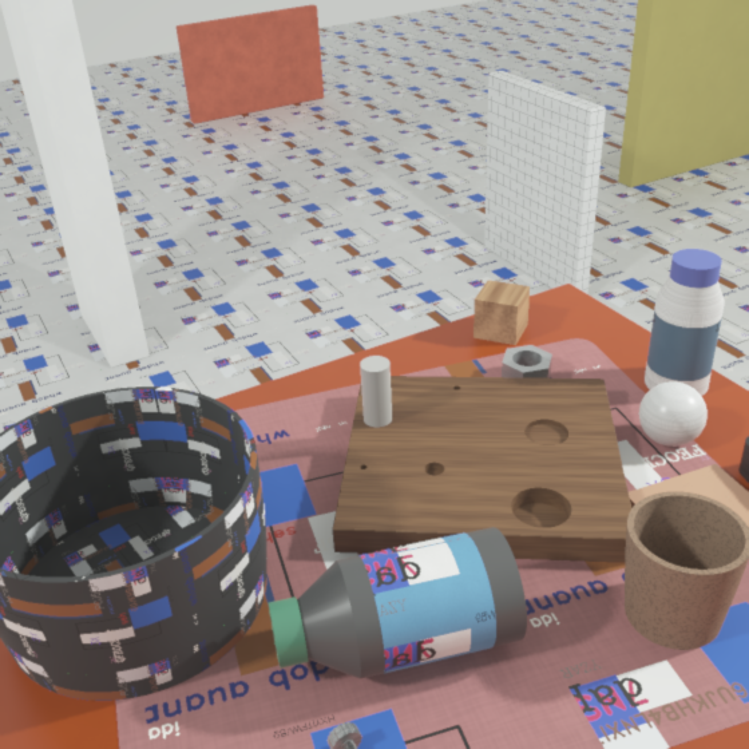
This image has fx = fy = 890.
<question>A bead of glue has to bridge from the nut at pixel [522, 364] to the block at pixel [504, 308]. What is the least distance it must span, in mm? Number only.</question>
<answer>29</answer>
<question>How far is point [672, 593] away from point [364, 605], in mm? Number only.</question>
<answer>141</answer>
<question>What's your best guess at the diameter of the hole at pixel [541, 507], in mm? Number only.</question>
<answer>33</answer>
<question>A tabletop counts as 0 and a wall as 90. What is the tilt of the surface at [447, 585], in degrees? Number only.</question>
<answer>31</answer>
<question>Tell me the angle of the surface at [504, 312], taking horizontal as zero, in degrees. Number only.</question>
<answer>89</answer>
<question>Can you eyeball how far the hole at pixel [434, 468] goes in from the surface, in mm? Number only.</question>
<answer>6</answer>
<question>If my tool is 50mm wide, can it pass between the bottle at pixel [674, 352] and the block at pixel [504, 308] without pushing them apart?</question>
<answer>yes</answer>
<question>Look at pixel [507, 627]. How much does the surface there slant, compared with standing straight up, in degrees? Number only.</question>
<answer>2</answer>
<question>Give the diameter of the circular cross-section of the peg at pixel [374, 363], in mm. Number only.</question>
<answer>18</answer>
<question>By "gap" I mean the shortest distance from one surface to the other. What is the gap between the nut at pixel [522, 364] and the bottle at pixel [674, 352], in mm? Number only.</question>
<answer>64</answer>
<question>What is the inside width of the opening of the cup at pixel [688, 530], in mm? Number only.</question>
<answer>50</answer>
